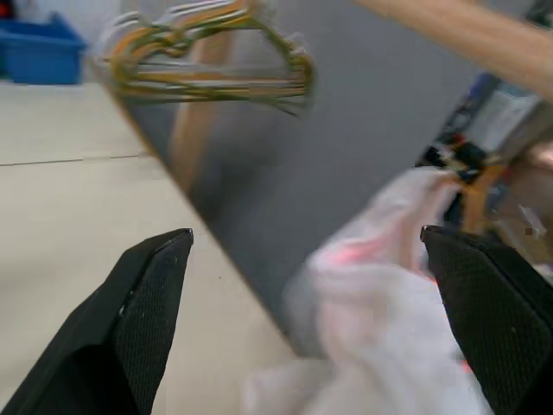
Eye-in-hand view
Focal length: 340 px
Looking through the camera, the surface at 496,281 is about 2.8 inches away.
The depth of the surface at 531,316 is 2.5 inches.
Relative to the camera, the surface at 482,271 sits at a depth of 3.0 inches.
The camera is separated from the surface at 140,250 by 3.2 inches.
